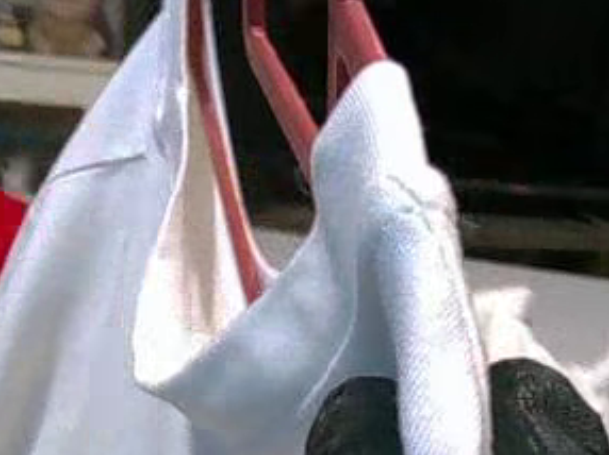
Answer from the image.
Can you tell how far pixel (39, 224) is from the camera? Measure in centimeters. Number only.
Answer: 29.5
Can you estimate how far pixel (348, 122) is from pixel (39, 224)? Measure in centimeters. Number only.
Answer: 22.5
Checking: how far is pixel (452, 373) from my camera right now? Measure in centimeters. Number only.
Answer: 7.2
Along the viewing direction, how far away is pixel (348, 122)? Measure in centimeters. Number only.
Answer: 9.0
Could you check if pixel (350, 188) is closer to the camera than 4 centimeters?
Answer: no
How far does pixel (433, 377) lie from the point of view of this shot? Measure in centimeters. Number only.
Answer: 7.2
